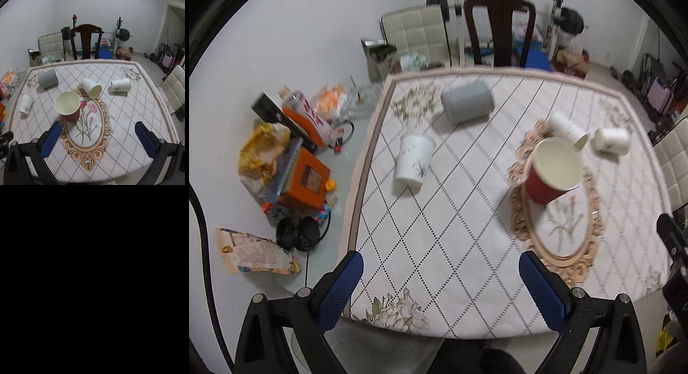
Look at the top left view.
The point at <141, 33> is how far from the patterned cloth table @ <127, 113>? (Unit: cm) Leave out the unit.
Answer:
260.4
If you measured from the camera, how much farther would the dark wooden chair @ <86, 41> be than the patterned cloth table @ <127, 113>? (Unit: cm) Leave out the unit.
Answer:
67.5
Could you estimate how far the white cup @ <25, 103> is from the camera? (Unit: cm) Leave out the unit.
Answer:
31.7
ok so the grey cup @ <48, 79> and the point at <104, 127>, which one is further away from the camera in this shot
Answer:
grey cup @ <48, 79>
Need the closer of the point at <141, 33> and the point at <133, 50> to the camera.
Answer:
point at <141, 33>
Judging by depth only, is the point at <76, 144> nearer to the viewer than the point at <172, 110>? True or false?
Answer:
True.
Please compute the straight-line distance between the grey cup @ <48, 79> and the dark wooden chair @ <86, 41>. (Unit: cm) Leave out the unit.
Answer:
89.3
